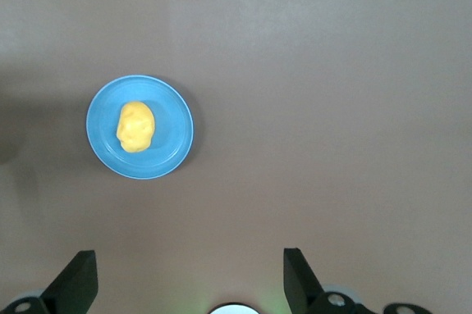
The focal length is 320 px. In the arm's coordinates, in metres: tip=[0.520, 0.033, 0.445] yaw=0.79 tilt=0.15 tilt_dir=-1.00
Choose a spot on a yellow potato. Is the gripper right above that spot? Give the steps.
Yellow potato: pixel (135, 129)
Spot straight below the gripper: (211, 107)
Offset right in the image ~ -0.130 m
Offset up in the image ~ -0.027 m
Image right, in the arm's axes = (cos(yaw), sin(yaw)) = (cos(0.79), sin(0.79)) = (0.704, 0.710)
Image up, in the arm's axes = (-sin(yaw), cos(yaw)) = (-0.710, 0.704)
Move = offset right * image right + offset up * image up = -0.130 * (0.704, 0.710) + (-0.027) * (-0.710, 0.704) = (-0.072, -0.111) m
Target = tip + move = (0.520, 0.033) + (-0.072, -0.111) = (0.448, -0.078) m
Length of the move = sqrt((-0.072)**2 + (-0.111)**2) = 0.132 m
Lined up (within 0.02 m)? 0.132 >= 0.02, so no
